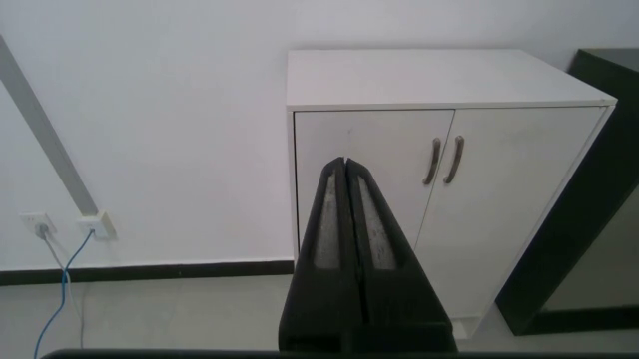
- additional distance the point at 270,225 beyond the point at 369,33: 0.362 meters
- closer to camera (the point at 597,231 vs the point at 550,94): the point at 550,94
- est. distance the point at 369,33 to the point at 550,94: 0.396 meters
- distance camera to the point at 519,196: 0.696 meters
